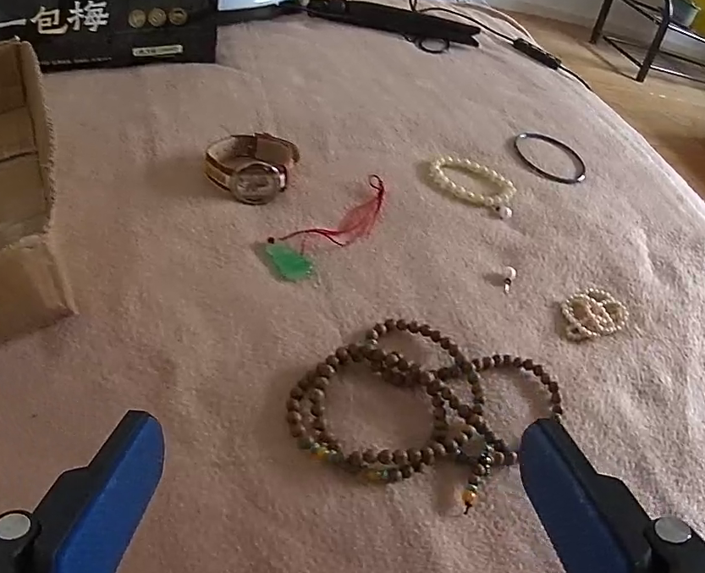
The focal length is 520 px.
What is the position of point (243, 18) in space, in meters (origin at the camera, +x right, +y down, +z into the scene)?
(-0.121, -0.301, 0.522)

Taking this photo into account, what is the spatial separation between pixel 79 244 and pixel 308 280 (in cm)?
13.8

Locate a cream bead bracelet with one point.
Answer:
(471, 179)

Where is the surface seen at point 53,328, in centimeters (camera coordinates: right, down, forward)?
(-15.5, 2.2, 23.9)

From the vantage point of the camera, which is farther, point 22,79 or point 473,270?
point 22,79

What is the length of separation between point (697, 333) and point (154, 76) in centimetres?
49.6

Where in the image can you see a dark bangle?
(548, 156)

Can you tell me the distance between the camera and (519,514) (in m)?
0.220

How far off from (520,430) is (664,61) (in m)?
2.385

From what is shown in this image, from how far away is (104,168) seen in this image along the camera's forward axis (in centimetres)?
32.8

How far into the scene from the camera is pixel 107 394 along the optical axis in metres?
0.224

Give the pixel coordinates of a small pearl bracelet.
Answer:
(592, 315)

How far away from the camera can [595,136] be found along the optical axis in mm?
484

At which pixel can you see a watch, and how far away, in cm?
[252, 168], 31.6 cm

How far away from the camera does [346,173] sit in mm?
361

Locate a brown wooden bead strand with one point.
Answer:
(419, 404)

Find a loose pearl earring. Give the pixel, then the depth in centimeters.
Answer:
[508,277], 32.0 centimeters

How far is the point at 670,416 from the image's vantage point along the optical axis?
0.269m

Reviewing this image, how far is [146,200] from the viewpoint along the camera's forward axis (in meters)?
0.312

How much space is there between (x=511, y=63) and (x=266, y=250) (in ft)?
1.465

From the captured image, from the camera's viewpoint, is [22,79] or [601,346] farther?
[22,79]

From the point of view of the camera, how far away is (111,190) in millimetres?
312

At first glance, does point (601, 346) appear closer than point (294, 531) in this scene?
No
